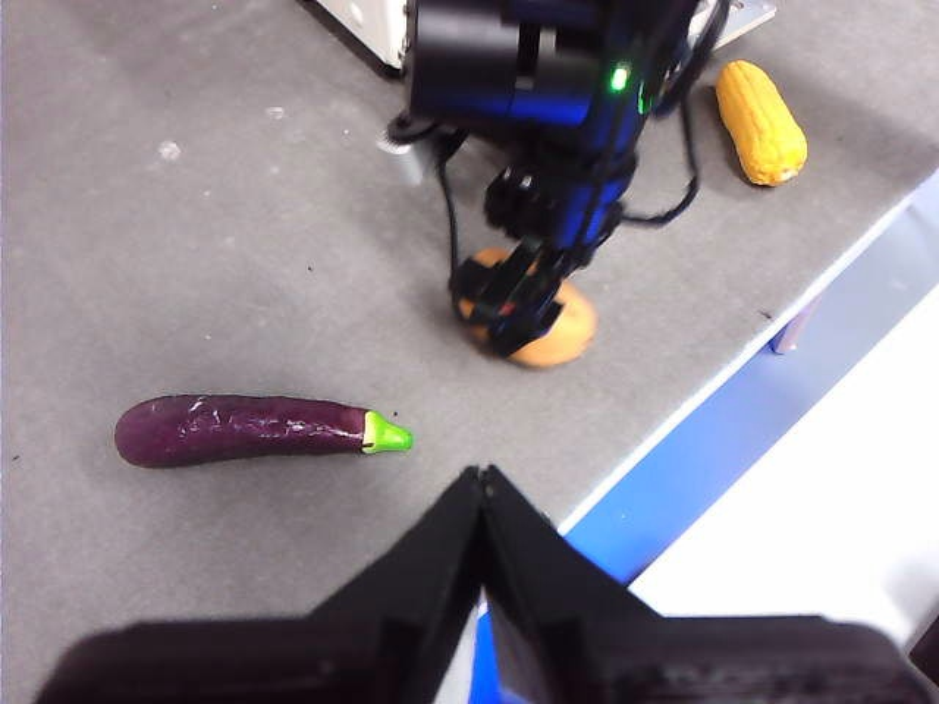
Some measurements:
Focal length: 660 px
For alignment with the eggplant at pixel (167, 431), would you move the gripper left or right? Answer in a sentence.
That's left.
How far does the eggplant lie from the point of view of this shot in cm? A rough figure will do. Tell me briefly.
38 cm from the camera.
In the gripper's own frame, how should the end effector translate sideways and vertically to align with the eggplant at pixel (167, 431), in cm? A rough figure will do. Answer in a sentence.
Shift 18 cm left and 10 cm down.
